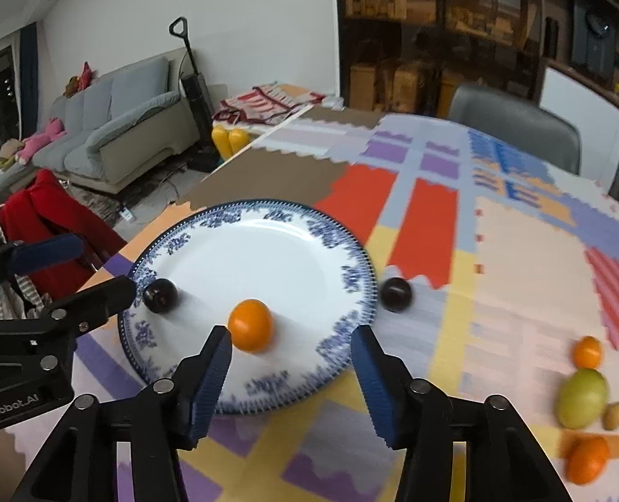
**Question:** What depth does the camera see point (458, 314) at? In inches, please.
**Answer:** 8.2 inches

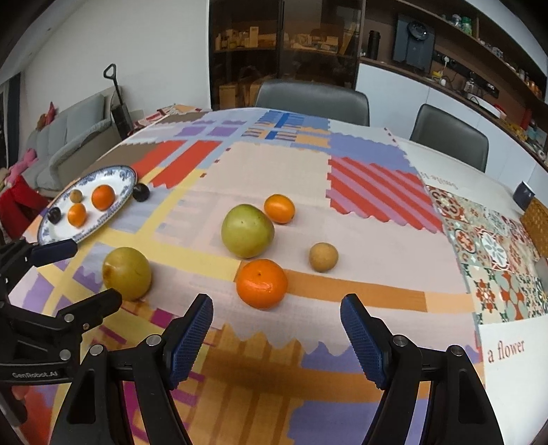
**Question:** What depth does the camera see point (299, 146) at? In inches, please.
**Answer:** 16.2 inches

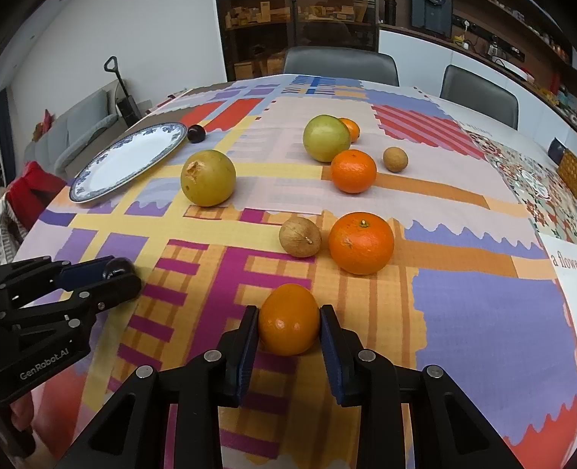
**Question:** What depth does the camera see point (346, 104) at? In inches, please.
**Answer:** 15.0 inches

